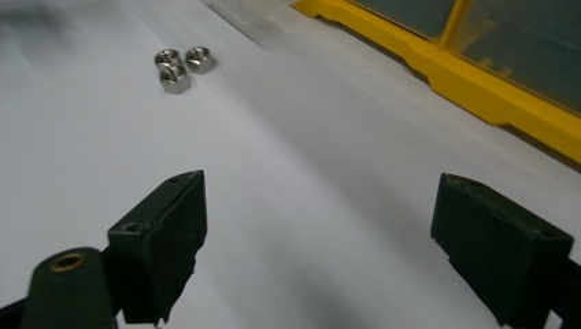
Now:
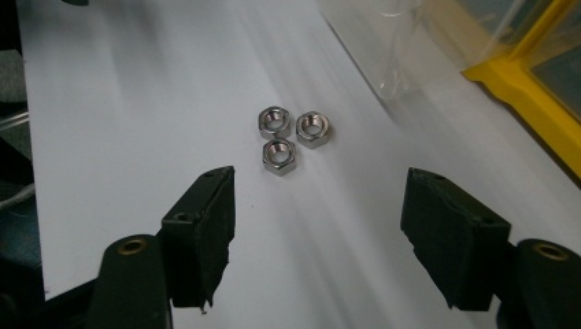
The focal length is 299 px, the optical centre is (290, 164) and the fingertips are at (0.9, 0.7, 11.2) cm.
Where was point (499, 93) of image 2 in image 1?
[327, 15]
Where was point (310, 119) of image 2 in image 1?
[196, 53]
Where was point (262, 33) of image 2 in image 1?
[152, 14]
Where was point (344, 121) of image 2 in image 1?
[226, 55]
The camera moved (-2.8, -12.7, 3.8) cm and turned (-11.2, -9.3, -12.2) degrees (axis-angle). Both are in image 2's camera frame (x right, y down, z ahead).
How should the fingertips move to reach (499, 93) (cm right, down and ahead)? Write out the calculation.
Match in image 1: (327, 15)
Lens distortion: small
Corrected for the turn = (327, 15) rotated by (11.2, 9.3, 12.2) degrees = (430, -57)
Disparity in y = -57 - 93 = -150 px
Pixels from centre = -57 - 164 = -221 px
Depth = (focal length · move down - pixels from centre · move ahead) / disparity = (299 · (-12.7) - (-221) · 3.8) / (-150) = (-3797.3 - (-839.8)) / (-150) = -2957.5 / (-150) = 19.7 cm
Right of the camera ≈ 14.0 cm
Down from the camera ≈ -4.7 cm
Offset = (right, down, depth) - fingertips = (14.0, -4.7, 19.7) - (0.9, 0.7, 11.2) = (13.1, -5.4, 8.5) cm
Would the fingertips close on that exact spot? no
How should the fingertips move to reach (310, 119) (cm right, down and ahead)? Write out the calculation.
Match in image 1: (196, 53)
Lens distortion: small
Corrected for the turn = (196, 53) rotated by (11.2, 9.3, 12.2) degrees = (274, -28)
Disparity in y = -28 - 119 = -147 px
Pixels from centre = -28 - 164 = -192 px
Depth = (focal length · move down - pixels from centre · move ahead) / disparity = (299 · (-12.7) - (-192) · 3.8) / (-147) = (-3797.3 - (-729.6)) / (-147) = -3067.7 / (-147) = 20.9 cm
Right of the camera = (x - centre x) · depth / focal length = (310 - 290) · 20.9 / 299 = 1.4 cm
Down from the camera = (y - centre y) · depth / focal length = (119 - 164) · 20.9 / 299 = -3.1 cm
Offset = (right, down, depth) - fingertips = (1.4, -3.1, 20.9) - (0.9, 0.7, 11.2) = (0.5, -3.8, 9.7) cm
Would the fingertips close on that exact spot? no
